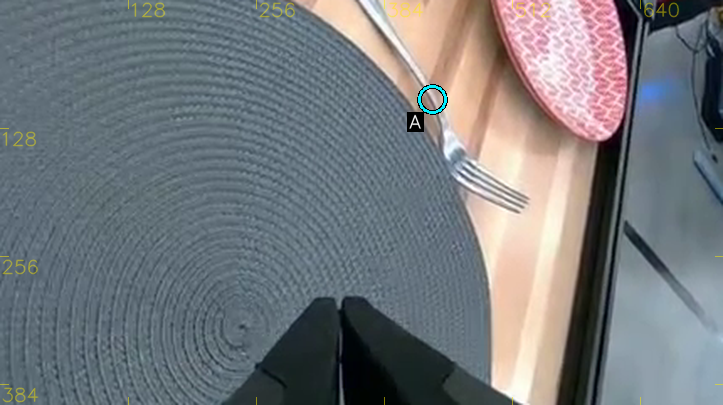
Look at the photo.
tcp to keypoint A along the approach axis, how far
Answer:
25.5 centimeters
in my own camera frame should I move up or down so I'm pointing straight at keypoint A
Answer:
up
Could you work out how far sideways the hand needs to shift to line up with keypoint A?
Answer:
8.0 centimeters to the right
